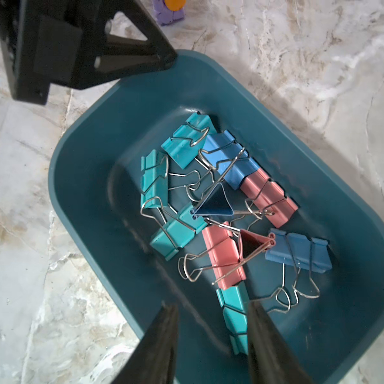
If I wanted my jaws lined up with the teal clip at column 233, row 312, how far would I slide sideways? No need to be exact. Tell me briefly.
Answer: Best guess: 17 mm to the right.
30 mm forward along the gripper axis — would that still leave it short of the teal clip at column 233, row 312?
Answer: yes
